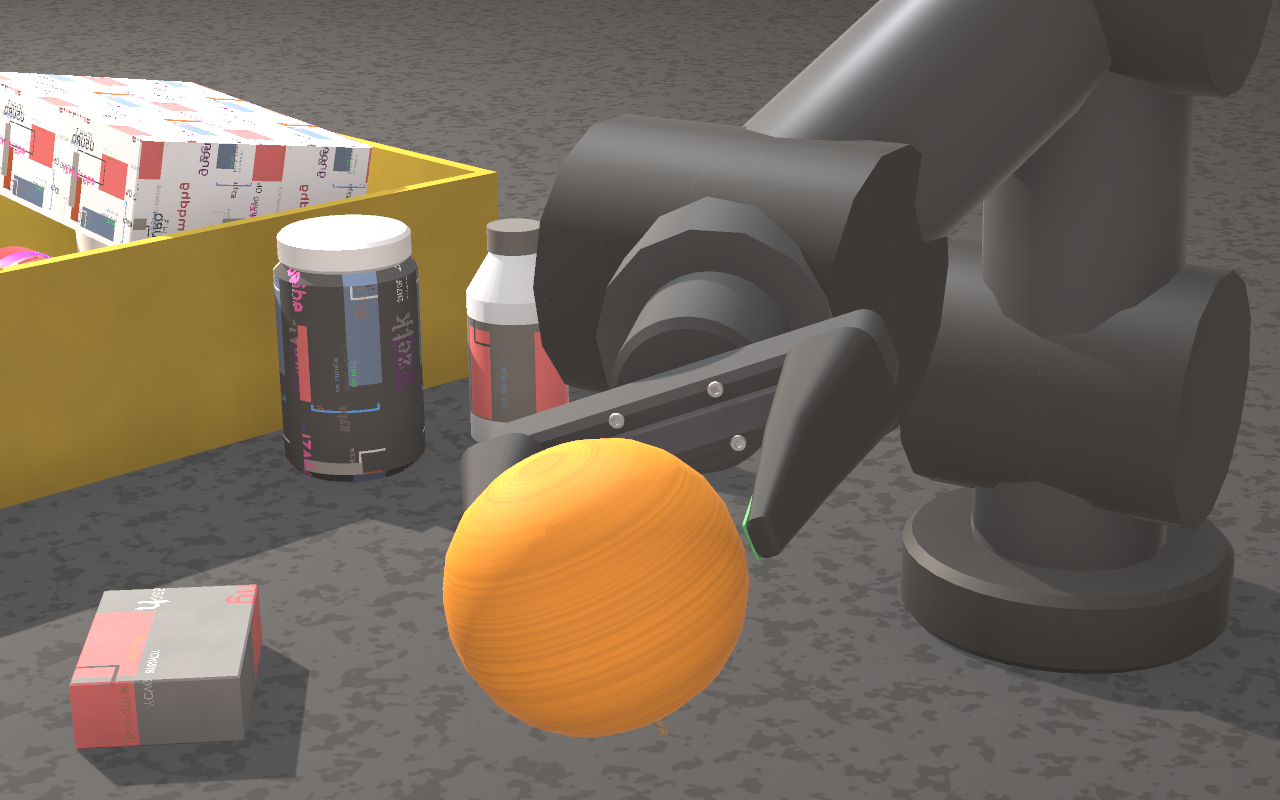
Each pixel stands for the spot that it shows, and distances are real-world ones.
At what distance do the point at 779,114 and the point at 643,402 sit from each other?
0.17 metres

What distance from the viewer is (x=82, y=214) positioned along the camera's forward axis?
3.713 ft

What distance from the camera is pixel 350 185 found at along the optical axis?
3.895ft

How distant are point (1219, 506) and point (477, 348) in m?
0.39

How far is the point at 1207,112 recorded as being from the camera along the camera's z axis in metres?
1.99

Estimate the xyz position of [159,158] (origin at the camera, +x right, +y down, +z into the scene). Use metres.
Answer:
(-0.252, -0.127, 1.096)

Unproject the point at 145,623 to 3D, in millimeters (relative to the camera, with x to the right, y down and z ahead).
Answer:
(-202, 91, 852)

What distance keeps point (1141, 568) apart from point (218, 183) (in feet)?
1.76

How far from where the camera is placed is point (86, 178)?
1126 millimetres

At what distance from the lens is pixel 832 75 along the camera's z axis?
2.531 ft

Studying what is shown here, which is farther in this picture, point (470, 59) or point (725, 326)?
point (470, 59)

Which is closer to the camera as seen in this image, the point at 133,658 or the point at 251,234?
the point at 133,658

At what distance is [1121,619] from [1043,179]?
183 millimetres

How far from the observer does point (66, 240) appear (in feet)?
4.48

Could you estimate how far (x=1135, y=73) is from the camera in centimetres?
79.8

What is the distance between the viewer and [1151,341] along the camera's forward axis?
0.83 meters

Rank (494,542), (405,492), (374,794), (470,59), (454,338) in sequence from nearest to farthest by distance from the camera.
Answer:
(494,542)
(374,794)
(405,492)
(454,338)
(470,59)
